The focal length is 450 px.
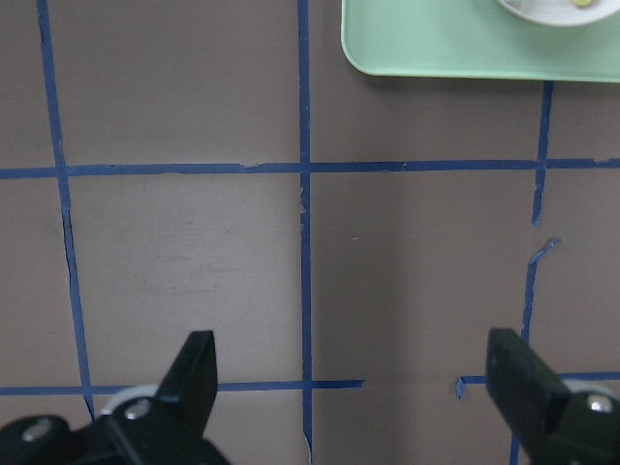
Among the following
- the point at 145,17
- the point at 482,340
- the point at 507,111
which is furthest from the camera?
the point at 482,340

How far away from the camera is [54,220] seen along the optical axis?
1.477 ft

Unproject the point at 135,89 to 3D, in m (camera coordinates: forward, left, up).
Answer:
(0.428, 0.173, 0.134)

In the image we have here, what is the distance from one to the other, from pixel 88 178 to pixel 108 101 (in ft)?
0.256

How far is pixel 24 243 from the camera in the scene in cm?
45.4

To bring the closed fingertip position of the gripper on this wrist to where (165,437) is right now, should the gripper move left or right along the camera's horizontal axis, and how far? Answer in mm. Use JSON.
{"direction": "left", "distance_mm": 41}

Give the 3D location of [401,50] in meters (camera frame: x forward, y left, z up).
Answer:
(0.429, -0.079, 0.171)

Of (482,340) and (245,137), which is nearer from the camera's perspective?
(245,137)

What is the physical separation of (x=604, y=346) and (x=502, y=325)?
0.121 metres

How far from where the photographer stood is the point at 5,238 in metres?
0.452

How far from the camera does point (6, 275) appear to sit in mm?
460

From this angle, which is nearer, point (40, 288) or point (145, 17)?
point (145, 17)

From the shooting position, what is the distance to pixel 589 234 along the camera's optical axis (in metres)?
0.474

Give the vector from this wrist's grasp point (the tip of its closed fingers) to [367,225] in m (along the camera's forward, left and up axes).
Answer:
(0.304, -0.039, 0.044)

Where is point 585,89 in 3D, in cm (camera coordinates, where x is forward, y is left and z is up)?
(44.4, -26.3, 13.9)

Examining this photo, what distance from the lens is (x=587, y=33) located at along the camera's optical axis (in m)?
0.432

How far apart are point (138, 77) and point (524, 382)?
16.65 inches

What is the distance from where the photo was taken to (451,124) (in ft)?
1.462

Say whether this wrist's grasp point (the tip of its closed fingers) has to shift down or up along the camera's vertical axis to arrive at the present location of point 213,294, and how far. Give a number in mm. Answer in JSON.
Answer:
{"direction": "down", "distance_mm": 27}

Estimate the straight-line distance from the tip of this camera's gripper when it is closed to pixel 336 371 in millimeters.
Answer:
355

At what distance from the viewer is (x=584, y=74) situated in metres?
0.440

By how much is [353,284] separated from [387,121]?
169 mm

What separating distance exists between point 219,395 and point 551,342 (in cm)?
37.0

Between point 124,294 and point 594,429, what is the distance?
18.00 inches

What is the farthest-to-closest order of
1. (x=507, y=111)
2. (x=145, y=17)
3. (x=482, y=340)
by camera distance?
(x=482, y=340) → (x=507, y=111) → (x=145, y=17)

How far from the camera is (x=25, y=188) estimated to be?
1.453ft
